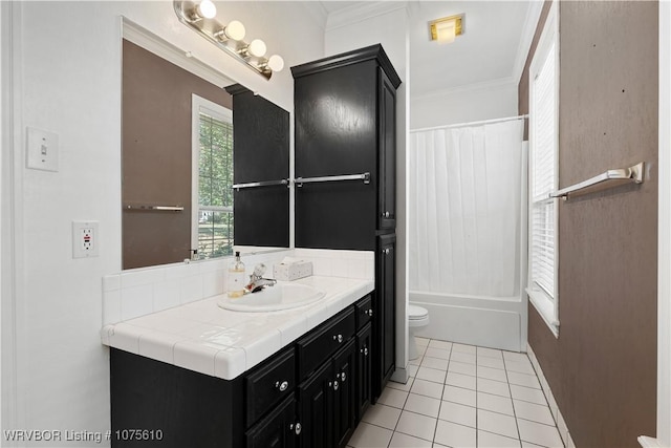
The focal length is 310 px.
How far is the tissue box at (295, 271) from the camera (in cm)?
182.4
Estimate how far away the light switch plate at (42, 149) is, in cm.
87.6
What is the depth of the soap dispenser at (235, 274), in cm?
144.1
